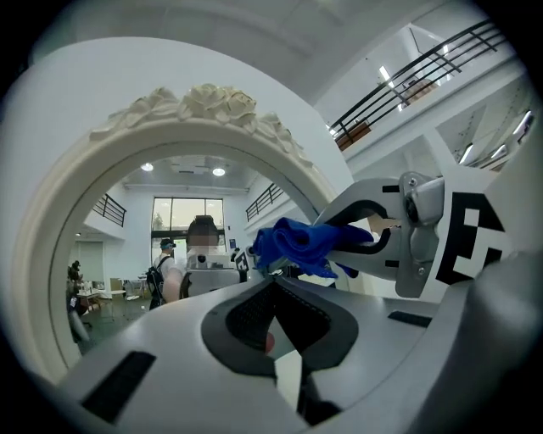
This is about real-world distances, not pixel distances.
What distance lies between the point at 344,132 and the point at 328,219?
9.923 ft

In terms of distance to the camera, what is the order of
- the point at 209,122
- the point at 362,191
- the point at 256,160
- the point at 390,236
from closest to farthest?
the point at 390,236
the point at 362,191
the point at 209,122
the point at 256,160

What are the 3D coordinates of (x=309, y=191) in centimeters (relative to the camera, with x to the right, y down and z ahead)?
(6.2, -3.8, 21.0)

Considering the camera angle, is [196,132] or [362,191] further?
[196,132]

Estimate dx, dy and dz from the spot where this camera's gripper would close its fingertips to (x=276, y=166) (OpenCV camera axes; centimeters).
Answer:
(-0.3, -13.1, 8.7)

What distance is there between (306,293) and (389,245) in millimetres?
85

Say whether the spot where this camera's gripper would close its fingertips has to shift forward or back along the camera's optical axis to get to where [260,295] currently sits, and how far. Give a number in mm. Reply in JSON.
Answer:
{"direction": "back", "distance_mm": 29}

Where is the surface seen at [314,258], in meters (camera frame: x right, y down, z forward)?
(0.041, 0.044, 0.118)

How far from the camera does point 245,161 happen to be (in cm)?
19.4

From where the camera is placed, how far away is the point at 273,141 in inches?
6.77

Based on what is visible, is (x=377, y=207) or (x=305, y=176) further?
(x=305, y=176)

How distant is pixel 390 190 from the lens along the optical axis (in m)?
0.09

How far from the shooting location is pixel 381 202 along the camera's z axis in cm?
9.3

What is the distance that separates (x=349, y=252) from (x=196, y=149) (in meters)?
0.23

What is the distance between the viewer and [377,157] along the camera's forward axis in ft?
5.22

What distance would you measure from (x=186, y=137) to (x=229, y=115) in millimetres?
63

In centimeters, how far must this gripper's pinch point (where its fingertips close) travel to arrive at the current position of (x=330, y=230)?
6.7

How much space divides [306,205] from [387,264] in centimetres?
15.9

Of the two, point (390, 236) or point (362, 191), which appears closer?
point (390, 236)

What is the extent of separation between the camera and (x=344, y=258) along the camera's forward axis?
12.4 centimetres

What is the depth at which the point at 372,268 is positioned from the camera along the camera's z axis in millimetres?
99

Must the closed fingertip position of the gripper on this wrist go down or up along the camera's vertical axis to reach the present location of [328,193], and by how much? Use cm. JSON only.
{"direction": "up", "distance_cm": 8.9}

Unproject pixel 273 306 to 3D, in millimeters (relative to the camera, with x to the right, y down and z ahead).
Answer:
(1, 80, 97)

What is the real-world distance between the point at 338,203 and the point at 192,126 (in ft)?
0.64

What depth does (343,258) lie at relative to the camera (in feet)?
0.41

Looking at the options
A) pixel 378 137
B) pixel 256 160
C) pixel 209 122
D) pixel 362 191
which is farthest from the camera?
pixel 378 137

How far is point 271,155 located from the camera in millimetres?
181
